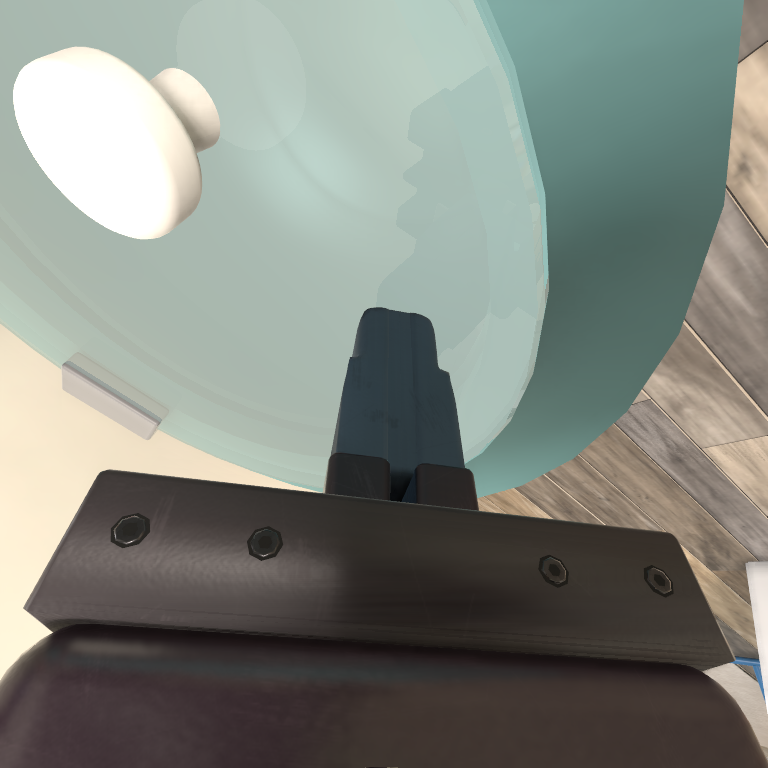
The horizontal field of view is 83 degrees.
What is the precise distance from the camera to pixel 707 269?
2.244ft

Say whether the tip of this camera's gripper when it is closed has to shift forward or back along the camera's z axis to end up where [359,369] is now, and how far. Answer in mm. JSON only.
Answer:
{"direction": "back", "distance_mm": 34}

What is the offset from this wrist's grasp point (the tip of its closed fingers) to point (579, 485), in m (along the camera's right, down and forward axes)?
(0.571, 0.304, 1.121)

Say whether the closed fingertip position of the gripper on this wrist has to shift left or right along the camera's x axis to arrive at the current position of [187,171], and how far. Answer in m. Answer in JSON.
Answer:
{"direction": "left", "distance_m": 0.038}

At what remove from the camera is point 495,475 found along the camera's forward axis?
0.190 meters

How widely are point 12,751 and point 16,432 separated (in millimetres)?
356

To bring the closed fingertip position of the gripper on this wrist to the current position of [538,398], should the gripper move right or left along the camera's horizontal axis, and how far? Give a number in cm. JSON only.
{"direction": "right", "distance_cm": 5.1}

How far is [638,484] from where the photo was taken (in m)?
1.152

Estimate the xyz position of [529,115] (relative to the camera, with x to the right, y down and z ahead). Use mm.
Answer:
(29, -53, 85)

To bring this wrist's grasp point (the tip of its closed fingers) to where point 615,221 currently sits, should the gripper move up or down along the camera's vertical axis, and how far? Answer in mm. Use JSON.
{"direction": "up", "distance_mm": 28}

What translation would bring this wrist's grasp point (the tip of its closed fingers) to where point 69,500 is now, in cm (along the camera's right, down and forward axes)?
(-23.2, 9.3, 18.4)

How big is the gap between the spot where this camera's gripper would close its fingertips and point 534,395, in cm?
5.2

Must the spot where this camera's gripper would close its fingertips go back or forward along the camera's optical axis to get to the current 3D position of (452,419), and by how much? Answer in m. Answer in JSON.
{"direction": "back", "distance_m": 0.039}

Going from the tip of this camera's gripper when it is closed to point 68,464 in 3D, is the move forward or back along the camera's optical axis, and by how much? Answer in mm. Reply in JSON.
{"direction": "forward", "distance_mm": 191}

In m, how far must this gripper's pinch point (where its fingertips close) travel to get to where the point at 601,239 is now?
0.065

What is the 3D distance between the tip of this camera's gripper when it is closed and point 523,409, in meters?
0.055

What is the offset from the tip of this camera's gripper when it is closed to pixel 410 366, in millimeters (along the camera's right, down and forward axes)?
(6, 3, -29)

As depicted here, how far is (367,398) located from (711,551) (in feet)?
5.247

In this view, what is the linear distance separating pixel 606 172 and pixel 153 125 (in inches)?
3.39

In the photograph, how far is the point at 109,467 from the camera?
33.6 centimetres
